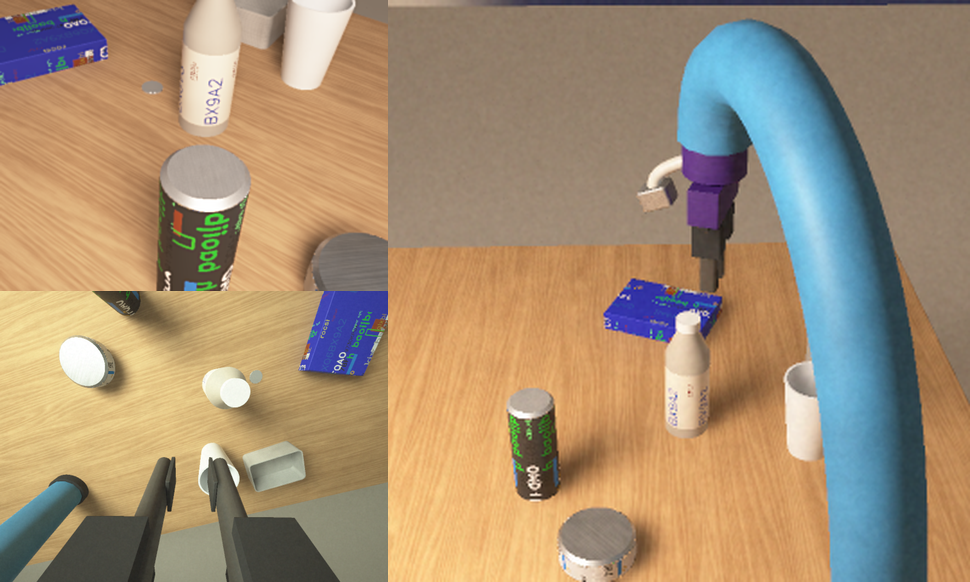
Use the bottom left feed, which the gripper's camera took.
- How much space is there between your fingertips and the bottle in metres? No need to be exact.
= 0.10
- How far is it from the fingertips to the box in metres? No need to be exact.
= 0.36
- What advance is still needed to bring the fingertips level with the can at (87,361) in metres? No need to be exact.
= 0.22
